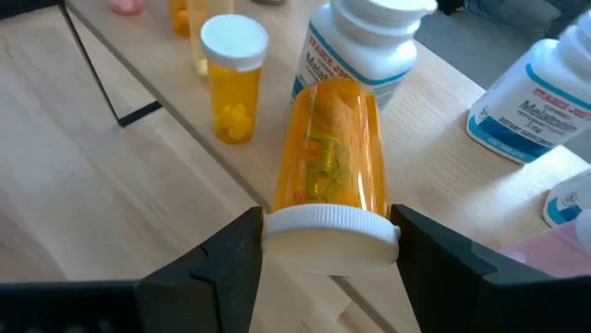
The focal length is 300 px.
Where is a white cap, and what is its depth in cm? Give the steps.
Location: (235, 37)
Edges: (200, 33), (266, 49)
Size in pixels = √((266 - 200)² + (49 - 33)²) = 68 px
True size ≈ 2.6 cm
Distance = focal length · true size / size in pixels = 300 · 2.6 / 68 = 11.5 cm
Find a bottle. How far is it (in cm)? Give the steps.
Location: (530, 114)
Edges: (520, 58), (569, 139)
Size in pixels = √((569 - 520)² + (139 - 58)²) = 95 px
True size ≈ 5.3 cm
Distance = focal length · true size / size in pixels = 300 · 5.3 / 95 = 16.7 cm
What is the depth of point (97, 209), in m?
0.270
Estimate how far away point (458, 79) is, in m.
0.236
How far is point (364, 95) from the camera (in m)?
0.122
